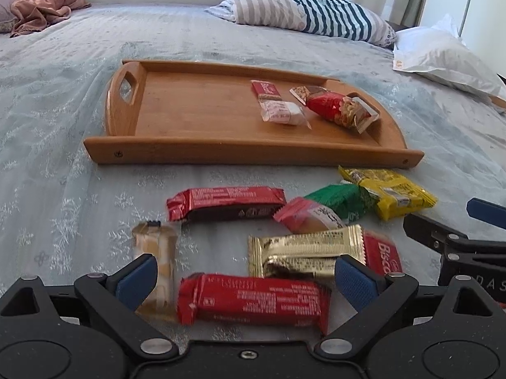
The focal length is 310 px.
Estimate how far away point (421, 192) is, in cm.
26.5
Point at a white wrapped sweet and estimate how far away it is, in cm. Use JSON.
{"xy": [281, 115], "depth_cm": 33.9}
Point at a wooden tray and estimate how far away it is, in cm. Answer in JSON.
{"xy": [176, 122], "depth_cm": 31.5}
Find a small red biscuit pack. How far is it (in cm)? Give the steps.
Location: (265, 89)
Endpoints: (252, 90), (278, 90)
Span in pixels = 278 − 252 = 26 px
Actual span ≈ 3.6 cm
Depth = focal length × actual span / span in pixels = 310 × 3.6 / 26 = 42.9 cm
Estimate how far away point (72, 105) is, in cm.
30.9
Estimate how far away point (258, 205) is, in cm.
21.9
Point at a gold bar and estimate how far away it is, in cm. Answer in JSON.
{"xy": [306, 251], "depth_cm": 18.2}
